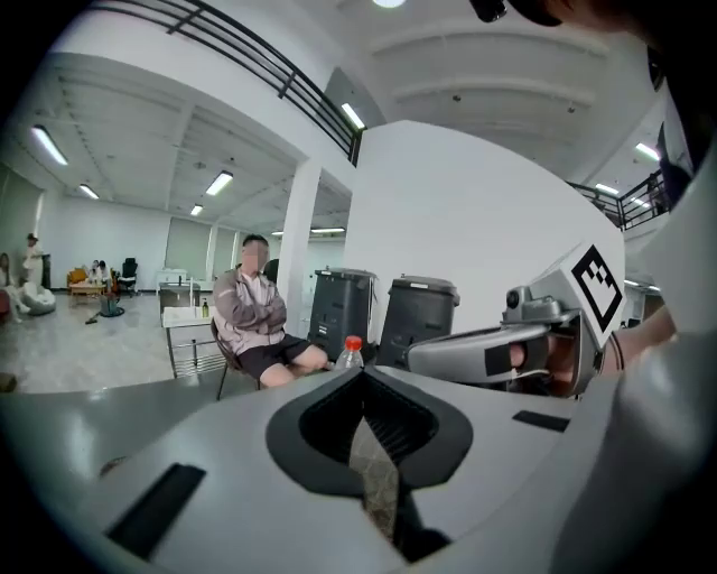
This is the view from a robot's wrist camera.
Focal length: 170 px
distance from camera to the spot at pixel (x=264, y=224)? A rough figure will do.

4.8m

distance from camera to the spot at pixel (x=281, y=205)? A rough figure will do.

3.7m

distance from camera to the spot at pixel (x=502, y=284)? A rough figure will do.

1.5m

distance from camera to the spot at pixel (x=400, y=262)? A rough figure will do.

2.1m

